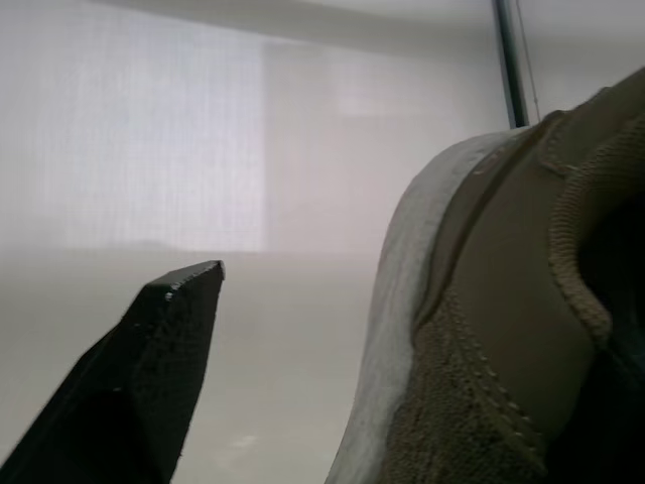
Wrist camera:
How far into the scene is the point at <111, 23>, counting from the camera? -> 503 mm, roughly.
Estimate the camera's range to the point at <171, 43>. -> Somewhere near 523 mm.
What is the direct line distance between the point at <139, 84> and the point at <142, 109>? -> They're about 34 mm apart.
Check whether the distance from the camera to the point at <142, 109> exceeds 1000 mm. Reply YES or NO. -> NO.
